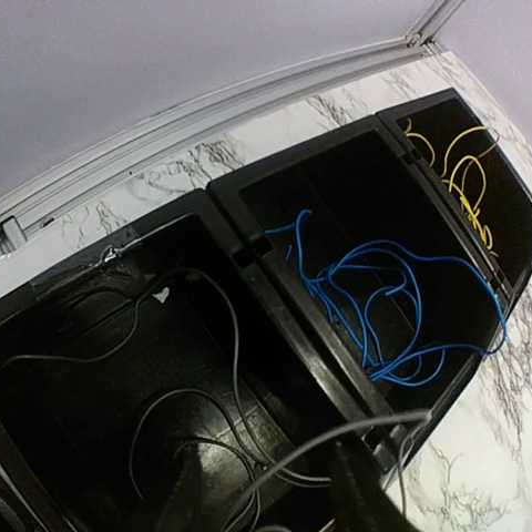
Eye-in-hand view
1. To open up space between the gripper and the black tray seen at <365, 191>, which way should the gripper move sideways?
Left
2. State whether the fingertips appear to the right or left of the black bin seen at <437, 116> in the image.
Left
